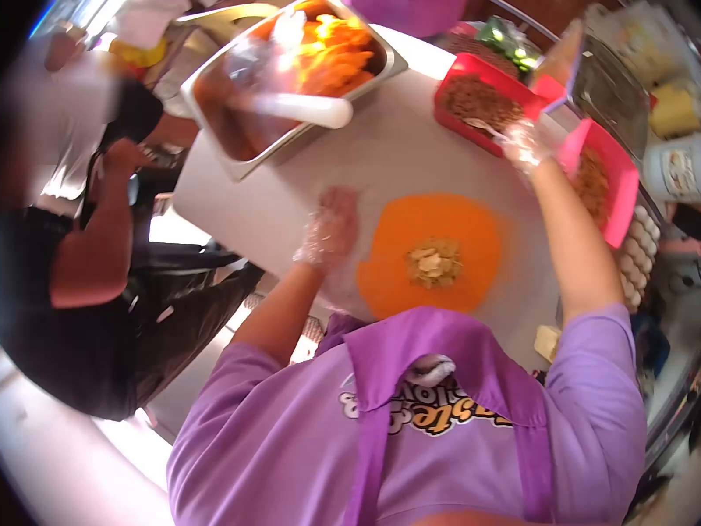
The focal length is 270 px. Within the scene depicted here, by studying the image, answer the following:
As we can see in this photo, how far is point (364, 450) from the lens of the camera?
156 mm

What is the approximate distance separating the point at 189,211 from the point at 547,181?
68.1cm

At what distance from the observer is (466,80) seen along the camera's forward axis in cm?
38.9

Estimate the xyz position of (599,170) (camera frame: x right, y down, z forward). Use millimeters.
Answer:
(525, -205, 361)

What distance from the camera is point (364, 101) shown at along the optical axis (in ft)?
1.488

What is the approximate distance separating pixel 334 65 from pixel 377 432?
45.4 centimetres

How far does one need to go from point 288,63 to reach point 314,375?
44.1 cm

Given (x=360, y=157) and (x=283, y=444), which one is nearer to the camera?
(x=283, y=444)

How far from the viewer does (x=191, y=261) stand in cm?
85.9

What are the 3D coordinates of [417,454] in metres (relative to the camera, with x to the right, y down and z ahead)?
(0.044, 0.134, 0.149)

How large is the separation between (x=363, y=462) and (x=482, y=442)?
0.291 ft

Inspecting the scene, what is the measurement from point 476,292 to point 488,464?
40.2 centimetres

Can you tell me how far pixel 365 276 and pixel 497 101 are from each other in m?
0.446

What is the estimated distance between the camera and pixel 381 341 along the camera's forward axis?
0.864ft

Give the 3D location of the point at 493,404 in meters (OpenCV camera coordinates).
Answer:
(0.114, 0.115, 0.173)

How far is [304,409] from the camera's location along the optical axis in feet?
0.640

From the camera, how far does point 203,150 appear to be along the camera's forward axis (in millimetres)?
494

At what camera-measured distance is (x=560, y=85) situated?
501 millimetres

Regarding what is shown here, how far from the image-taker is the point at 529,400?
0.170 m
